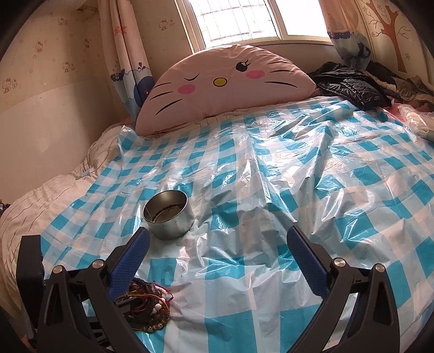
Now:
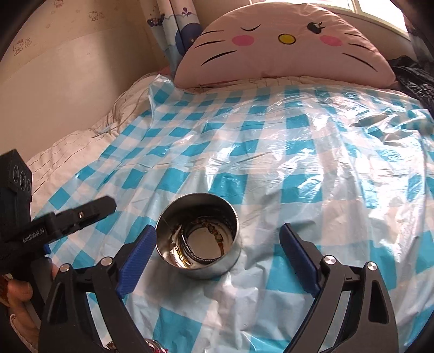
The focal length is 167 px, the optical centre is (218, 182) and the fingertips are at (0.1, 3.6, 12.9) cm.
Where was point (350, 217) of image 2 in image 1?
[252, 182]
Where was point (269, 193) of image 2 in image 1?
[205, 186]
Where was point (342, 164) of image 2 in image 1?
[249, 160]
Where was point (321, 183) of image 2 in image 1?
[236, 173]
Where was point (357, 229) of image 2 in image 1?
[256, 185]
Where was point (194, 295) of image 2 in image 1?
[171, 246]
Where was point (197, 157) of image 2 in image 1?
[161, 180]
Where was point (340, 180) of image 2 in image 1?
[247, 168]
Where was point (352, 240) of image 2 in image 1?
[254, 191]
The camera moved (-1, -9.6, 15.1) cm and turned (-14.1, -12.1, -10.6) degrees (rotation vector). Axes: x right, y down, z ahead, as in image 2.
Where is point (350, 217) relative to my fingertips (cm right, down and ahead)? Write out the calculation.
Same point in image 1: (252, 182)
Lens distortion: too large to triangulate
Depth ≈ 14.0 cm
Right of the camera ≈ 14.7 cm
Down from the camera ≈ 3.9 cm
Offset = (right, down, depth) − fingertips = (14.7, 3.9, 14.0) − (0.1, 3.6, 12.9) = (14.6, 0.3, 1.1) cm
Between the fingers? no
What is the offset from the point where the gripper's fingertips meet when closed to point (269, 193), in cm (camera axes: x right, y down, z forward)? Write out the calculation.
Same point in image 1: (205, 186)
Lens distortion: small
With the camera's turn undone = (205, 186) rotated by (14.1, 12.1, 10.6) degrees = (244, 145)
Shift in y = 145 − 193 = -48 px
Pixels from centre = 145 − 182 = -37 px
Depth = (focal length × move down − pixels from centre × move ahead) ÷ shift = (167 × (-9.6) − (-37) × 15.1) ÷ (-48) = (-1603.2 − (-558.7)) ÷ (-48) = -1044.5 ÷ (-48) = 21.8 cm
Right of the camera ≈ 6.9 cm
Down from the camera ≈ 1.5 cm
Offset = (right, down, depth) − fingertips = (6.9, 1.5, 21.8) − (0.1, 3.6, 12.9) = (6.8, -2.1, 8.9) cm
Between the fingers? no
